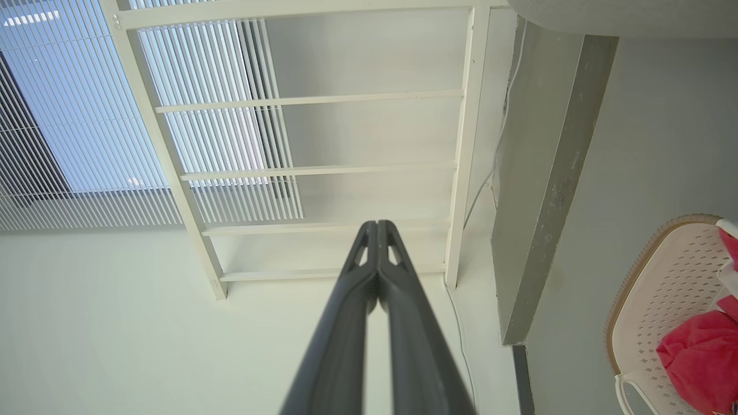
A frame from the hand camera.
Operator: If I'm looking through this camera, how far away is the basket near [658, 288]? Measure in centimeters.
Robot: That's 37.6 centimeters.
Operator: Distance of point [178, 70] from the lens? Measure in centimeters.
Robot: Point [178, 70] sits about 75.4 centimeters away.
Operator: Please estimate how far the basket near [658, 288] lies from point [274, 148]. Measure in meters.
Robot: Around 0.882 meters, point to point.
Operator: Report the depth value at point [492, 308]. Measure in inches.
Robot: About 39.3 inches.
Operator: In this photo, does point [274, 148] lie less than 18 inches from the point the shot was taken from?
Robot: No.
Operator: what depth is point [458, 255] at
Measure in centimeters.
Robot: That's 94.9 centimeters.
